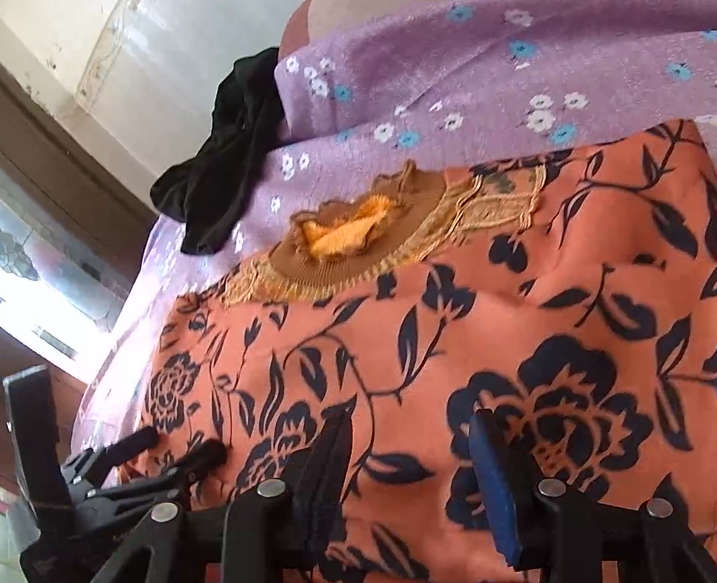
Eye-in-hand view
I want to know how far the surface at (678, 178) is from the camera.
(a) 0.23 meters
(b) 0.11 meters
b

If you measured straight from the surface at (220, 366) to the surface at (678, 178) with a ruler, what would you get?
(a) 0.30 meters
(b) 0.63 meters
(c) 0.14 meters
a

From the camera's point of view, is the surface at (220, 366) or the surface at (398, 6) farther away?
(a) the surface at (398, 6)
(b) the surface at (220, 366)
a

From the viewpoint of this shot, is the surface at (228, 358) under 0.14 meters away?
(a) No
(b) Yes
a

